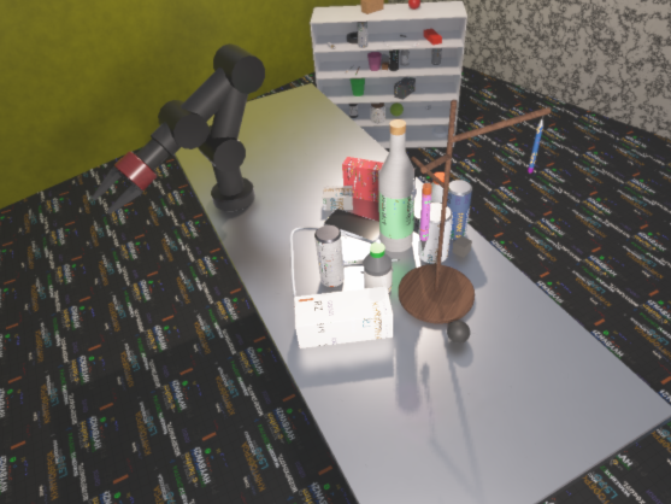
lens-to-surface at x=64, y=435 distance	1.907 metres.
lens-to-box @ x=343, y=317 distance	0.945 metres.
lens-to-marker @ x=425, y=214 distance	0.790 metres.
